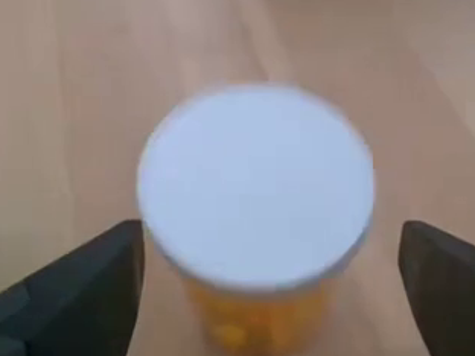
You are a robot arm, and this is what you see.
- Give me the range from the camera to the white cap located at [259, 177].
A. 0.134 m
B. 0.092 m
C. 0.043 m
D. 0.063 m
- B.
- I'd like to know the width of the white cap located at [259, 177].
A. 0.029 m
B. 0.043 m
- B.
